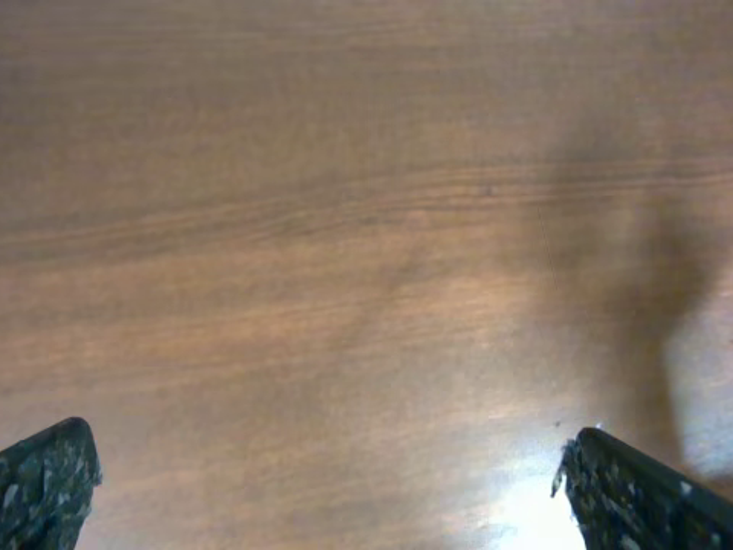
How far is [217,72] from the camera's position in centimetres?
42.1

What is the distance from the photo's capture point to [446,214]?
429 mm

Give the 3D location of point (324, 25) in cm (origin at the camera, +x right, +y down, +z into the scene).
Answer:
(-3.9, -22.8, 45.0)

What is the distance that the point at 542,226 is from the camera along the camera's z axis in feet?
1.45

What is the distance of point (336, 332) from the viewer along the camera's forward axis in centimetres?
39.1

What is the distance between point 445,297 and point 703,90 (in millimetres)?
351

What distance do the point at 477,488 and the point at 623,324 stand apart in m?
0.19

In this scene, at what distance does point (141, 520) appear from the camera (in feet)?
1.11

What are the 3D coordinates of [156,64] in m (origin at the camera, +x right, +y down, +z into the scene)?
(-0.179, -0.179, 0.413)

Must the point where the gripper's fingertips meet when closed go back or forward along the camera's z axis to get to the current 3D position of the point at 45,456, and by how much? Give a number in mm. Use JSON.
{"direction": "back", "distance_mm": 20}

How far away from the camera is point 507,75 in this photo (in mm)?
471

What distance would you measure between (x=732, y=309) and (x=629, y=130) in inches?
7.37

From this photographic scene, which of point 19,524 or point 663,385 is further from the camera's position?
point 663,385

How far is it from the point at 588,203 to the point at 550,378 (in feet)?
0.53

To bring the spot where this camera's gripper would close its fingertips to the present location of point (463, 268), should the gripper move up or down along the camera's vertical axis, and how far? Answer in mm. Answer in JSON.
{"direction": "up", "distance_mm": 40}

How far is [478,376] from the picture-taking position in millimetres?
403

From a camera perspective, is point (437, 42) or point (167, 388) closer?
point (167, 388)

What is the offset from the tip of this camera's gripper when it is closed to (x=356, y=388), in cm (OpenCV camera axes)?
(-0.3, 5.4, 28.9)

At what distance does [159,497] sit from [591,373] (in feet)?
1.15

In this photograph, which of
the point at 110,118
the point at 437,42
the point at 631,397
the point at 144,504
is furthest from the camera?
the point at 437,42

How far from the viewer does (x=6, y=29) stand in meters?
0.40

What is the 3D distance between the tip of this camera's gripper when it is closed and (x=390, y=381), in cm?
30.0

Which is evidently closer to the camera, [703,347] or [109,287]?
[109,287]

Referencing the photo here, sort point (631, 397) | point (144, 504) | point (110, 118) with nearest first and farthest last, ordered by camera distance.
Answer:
point (144, 504), point (110, 118), point (631, 397)

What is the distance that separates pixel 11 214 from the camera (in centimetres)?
36.5

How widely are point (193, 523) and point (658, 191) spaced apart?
19.12 inches

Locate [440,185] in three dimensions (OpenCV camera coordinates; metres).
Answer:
(0.064, -0.077, 0.434)
